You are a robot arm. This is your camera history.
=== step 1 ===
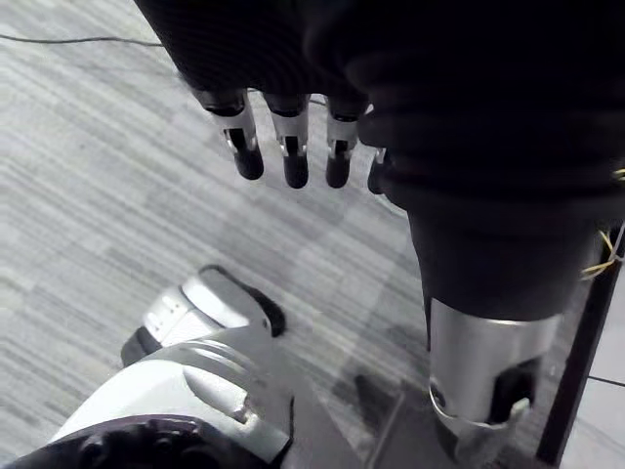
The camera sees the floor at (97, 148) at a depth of 23.1 inches.
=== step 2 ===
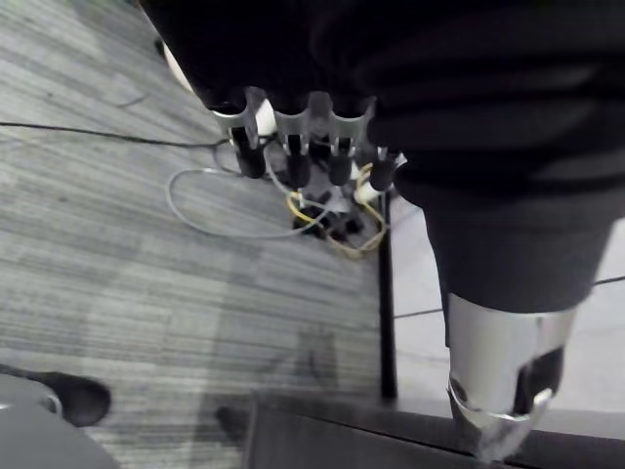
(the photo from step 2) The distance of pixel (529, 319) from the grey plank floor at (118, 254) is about 25.7 inches.
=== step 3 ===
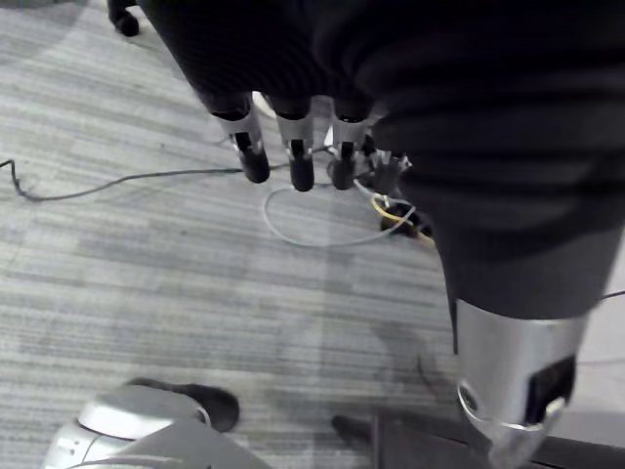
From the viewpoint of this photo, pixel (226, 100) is 4.0 inches away.
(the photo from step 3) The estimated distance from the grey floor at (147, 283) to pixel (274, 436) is 14.5 inches.
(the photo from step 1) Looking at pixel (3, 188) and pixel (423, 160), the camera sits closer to pixel (423, 160).
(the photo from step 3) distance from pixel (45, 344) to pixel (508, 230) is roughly 26.5 inches
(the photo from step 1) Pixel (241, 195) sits 24.3 inches from the camera.
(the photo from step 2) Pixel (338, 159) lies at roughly 7.1 inches from the camera.
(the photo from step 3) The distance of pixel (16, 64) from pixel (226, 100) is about 37.1 inches.
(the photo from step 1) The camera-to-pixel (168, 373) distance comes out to 6.3 inches.
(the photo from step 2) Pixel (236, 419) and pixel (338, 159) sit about 23.0 inches from each other.
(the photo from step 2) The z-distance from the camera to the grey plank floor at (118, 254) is 21.9 inches.
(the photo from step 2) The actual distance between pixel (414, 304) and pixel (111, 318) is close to 27.2 inches.
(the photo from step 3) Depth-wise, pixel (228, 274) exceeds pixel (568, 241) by 21.9 inches.
